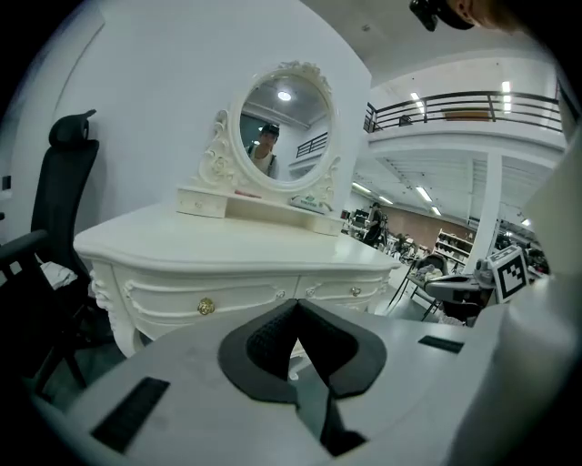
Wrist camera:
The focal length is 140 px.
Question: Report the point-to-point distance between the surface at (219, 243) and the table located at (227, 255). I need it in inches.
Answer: ~2 inches

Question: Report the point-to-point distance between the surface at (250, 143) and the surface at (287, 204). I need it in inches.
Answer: ~12 inches

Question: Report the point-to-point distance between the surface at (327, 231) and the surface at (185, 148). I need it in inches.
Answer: ~28 inches

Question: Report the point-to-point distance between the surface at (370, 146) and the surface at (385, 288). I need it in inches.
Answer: ~126 inches

